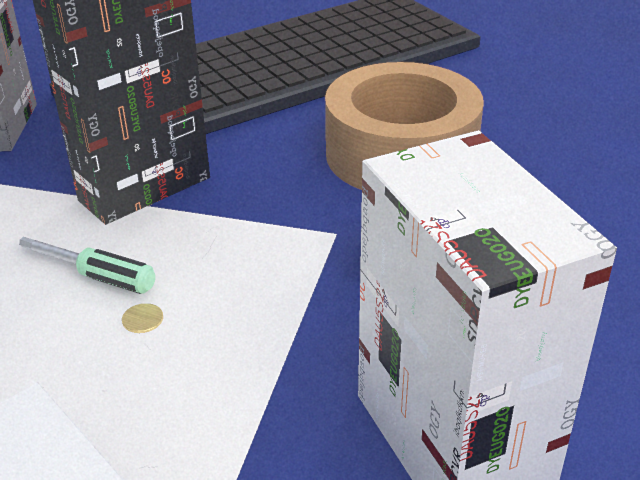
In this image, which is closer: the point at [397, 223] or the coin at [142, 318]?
the point at [397, 223]

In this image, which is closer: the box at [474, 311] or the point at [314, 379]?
the box at [474, 311]

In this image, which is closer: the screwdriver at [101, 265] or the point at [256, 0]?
the screwdriver at [101, 265]

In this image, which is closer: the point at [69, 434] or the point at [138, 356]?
the point at [69, 434]

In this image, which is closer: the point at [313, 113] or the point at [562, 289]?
the point at [562, 289]

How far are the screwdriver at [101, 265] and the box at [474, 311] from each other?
~28.4 cm

